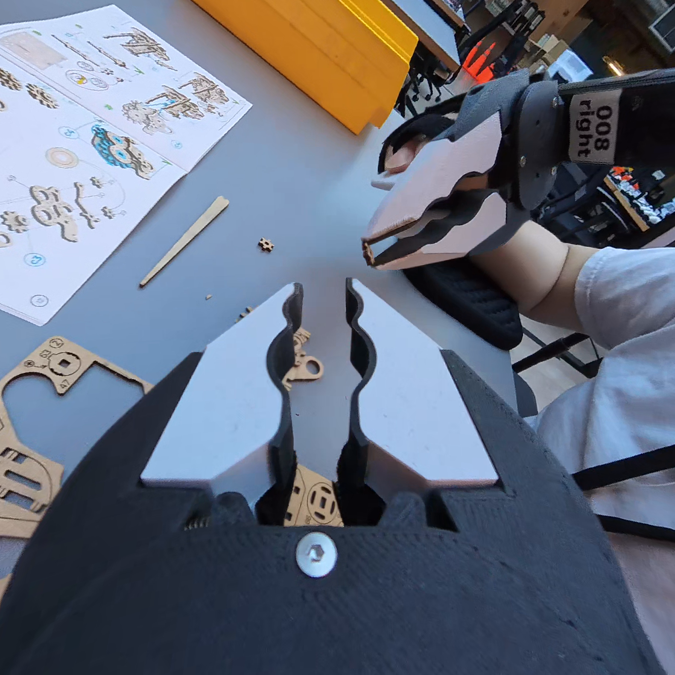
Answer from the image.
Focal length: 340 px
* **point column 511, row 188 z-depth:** 21 cm.
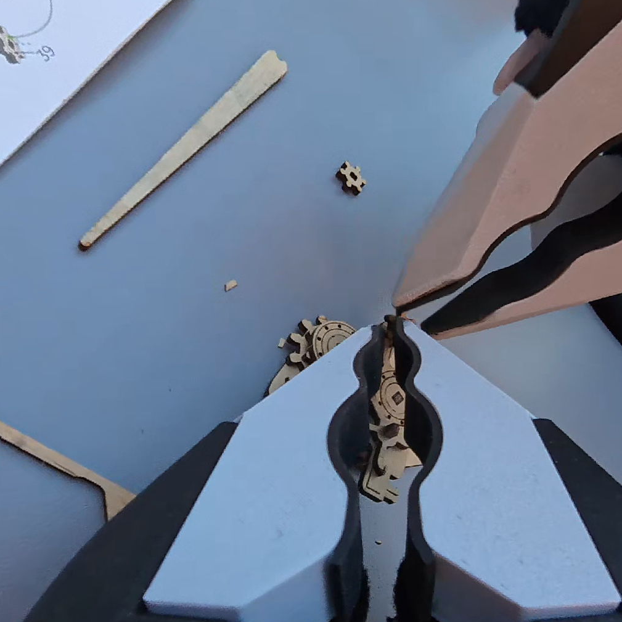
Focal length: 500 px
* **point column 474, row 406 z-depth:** 9 cm.
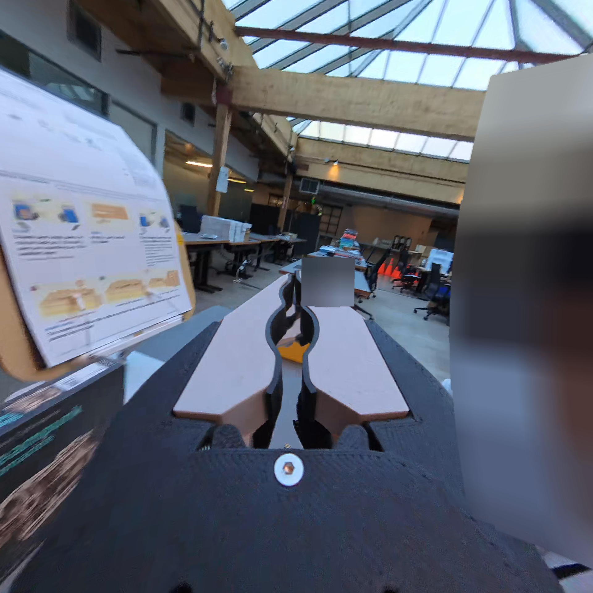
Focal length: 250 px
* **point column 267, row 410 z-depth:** 7 cm.
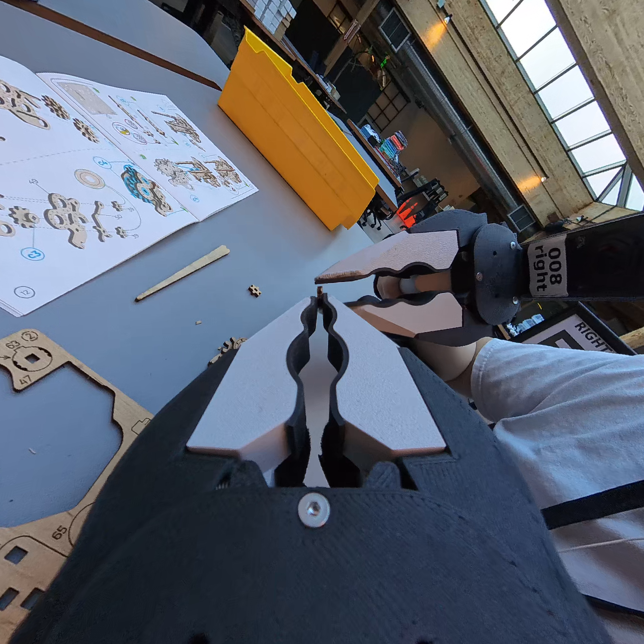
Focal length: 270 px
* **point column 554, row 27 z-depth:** 432 cm.
